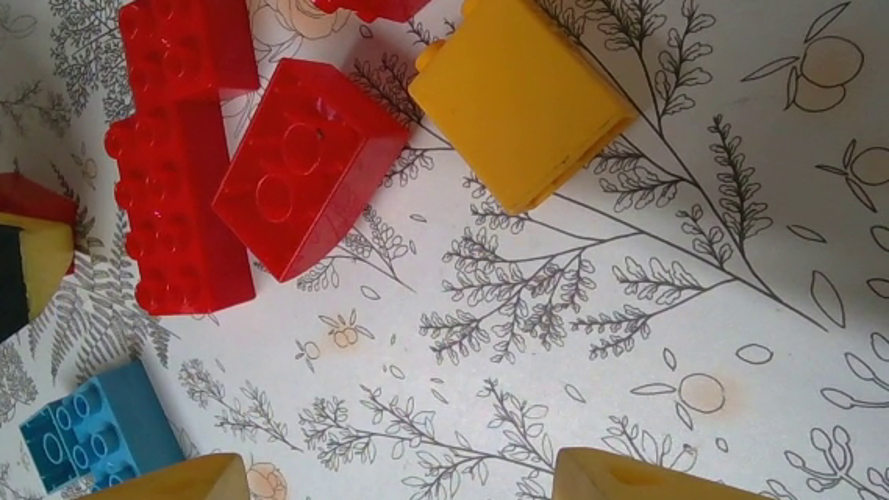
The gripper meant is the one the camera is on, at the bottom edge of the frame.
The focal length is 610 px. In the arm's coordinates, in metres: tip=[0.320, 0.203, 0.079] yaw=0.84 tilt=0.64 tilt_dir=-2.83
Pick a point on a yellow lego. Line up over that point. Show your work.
Yellow lego: at (521, 97)
Going straight down, the gripper lands at: (544, 358)
Gap right in the picture ~ 0.000 m
Gap up in the picture ~ 0.061 m
Picture right, in the arm's axes = (cos(yaw), sin(yaw)) = (cos(0.84), sin(0.84)) = (0.667, 0.745)
Picture up, in the arm's axes = (-sin(yaw), cos(yaw)) = (-0.745, 0.667)
Move = gap right * picture right + gap up * picture up = 0.000 * (0.667, 0.745) + 0.061 * (-0.745, 0.667) = (-0.045, 0.041) m
Target = tip + move = (0.320, 0.203) + (-0.045, 0.041) = (0.275, 0.244) m
Distance to move = sqrt((-0.045)**2 + 0.041**2) = 0.061 m
Lined up before moving (within 0.02 m)? 0.061 >= 0.02, so no
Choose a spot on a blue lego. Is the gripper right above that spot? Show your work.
Blue lego: at (99, 425)
Going straight down, the gripper lands at: (544, 358)
Gap right in the picture ~ -0.163 m
Gap up in the picture ~ -0.047 m
Picture right, in the arm's axes = (cos(yaw), sin(yaw)) = (cos(0.84), sin(0.84)) = (0.667, 0.745)
Picture up, in the arm's axes = (-sin(yaw), cos(yaw)) = (-0.745, 0.667)
Move = gap right * picture right + gap up * picture up = -0.163 * (0.667, 0.745) + (-0.047) * (-0.745, 0.667) = (-0.074, -0.153) m
Target = tip + move = (0.320, 0.203) + (-0.074, -0.153) = (0.246, 0.050) m
Distance to move = sqrt((-0.074)**2 + (-0.153)**2) = 0.170 m
Lined up (within 0.02 m)? 0.170 >= 0.02, so no
